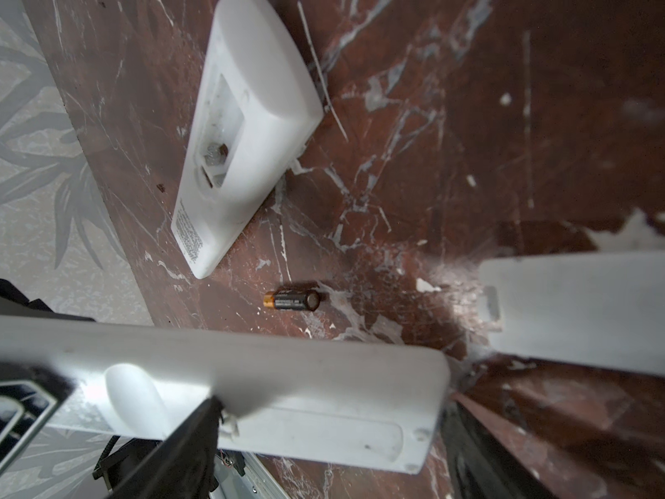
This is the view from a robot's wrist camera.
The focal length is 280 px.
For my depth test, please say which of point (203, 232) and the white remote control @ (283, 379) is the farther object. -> point (203, 232)
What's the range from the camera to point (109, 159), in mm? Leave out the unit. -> 376
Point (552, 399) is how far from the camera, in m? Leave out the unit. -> 0.081
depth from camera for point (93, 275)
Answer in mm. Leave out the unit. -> 590
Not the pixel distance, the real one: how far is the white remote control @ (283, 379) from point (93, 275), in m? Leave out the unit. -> 0.704
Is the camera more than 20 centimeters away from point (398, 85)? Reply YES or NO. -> NO.
